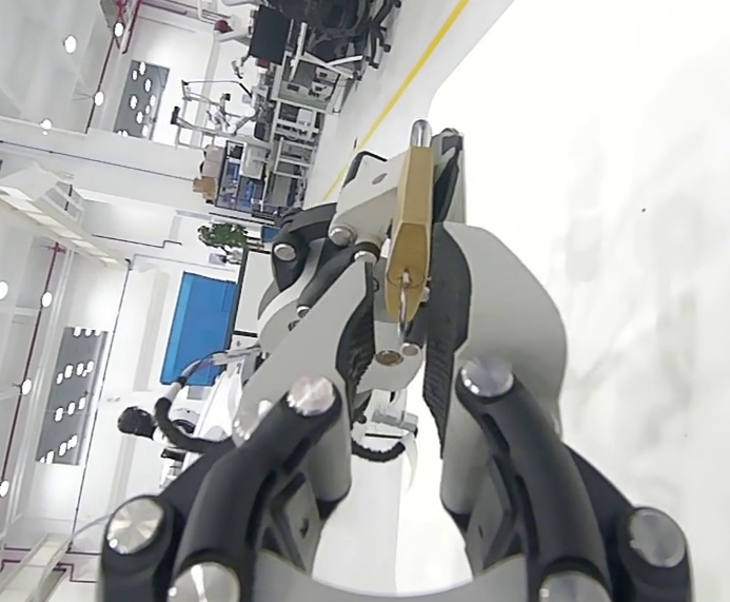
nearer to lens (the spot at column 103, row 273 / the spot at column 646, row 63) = the spot at column 646, row 63
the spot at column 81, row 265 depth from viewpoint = 712.1 cm
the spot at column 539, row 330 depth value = 10.7 cm
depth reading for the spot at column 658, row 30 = 30.2 cm
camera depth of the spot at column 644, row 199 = 30.3 cm
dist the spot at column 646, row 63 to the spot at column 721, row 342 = 18.8 cm
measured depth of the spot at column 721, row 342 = 24.4 cm
